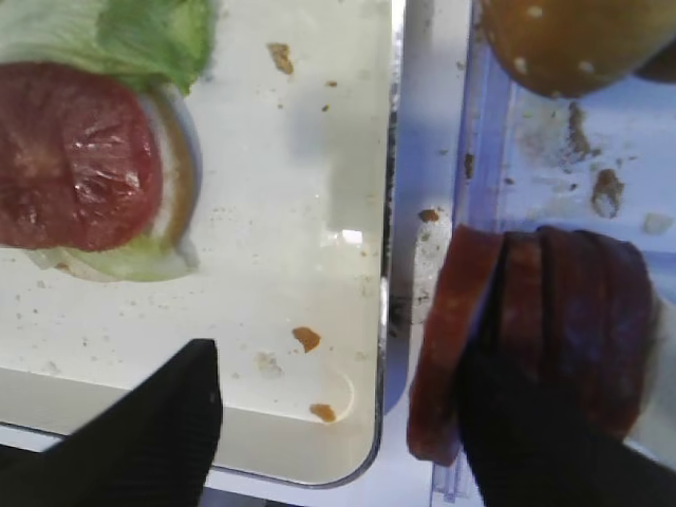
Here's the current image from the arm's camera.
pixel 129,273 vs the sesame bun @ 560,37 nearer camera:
the sesame bun @ 560,37
